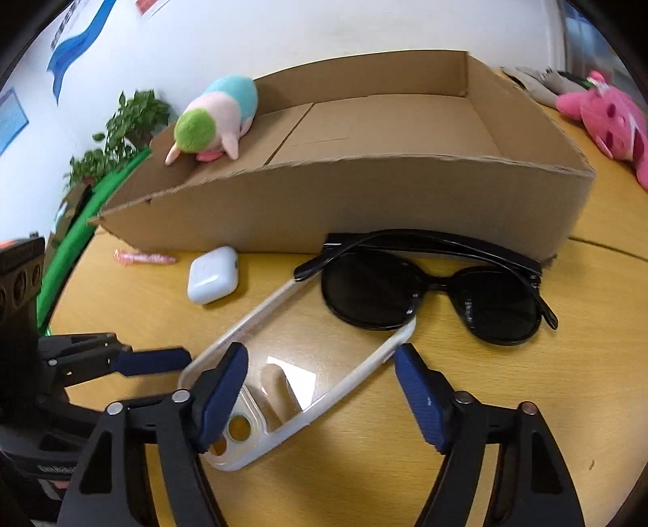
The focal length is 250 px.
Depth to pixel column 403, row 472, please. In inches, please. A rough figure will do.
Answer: Pixel column 403, row 472 sits about 3 in away.
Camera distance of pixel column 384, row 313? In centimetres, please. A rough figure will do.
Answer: Somewhere near 13 cm.
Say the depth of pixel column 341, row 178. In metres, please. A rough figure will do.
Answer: 0.11 m.
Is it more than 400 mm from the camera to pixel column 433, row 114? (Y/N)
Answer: N
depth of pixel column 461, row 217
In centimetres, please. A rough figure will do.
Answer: 11 cm or so.
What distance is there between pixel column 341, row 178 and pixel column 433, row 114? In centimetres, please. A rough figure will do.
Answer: Estimated: 26 cm.
